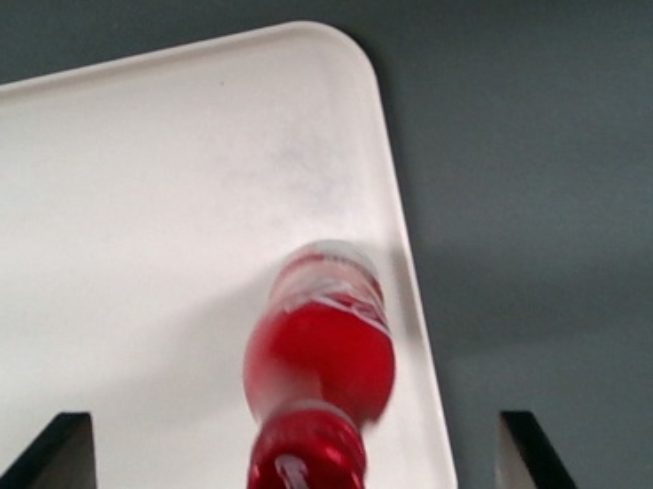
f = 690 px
The distance between the lens and the coke bottle near (x=318, y=411) is 172 mm.
Judging by eye, the tray near (x=22, y=279) is 337 mm from the camera.
From where the picture was taken, the point at (x=362, y=330) is about 221 mm away.
The camera sees the point at (x=47, y=325) at a depth of 341 mm.
Relative to the camera, the point at (x=112, y=215) sits at a depth of 331 mm.
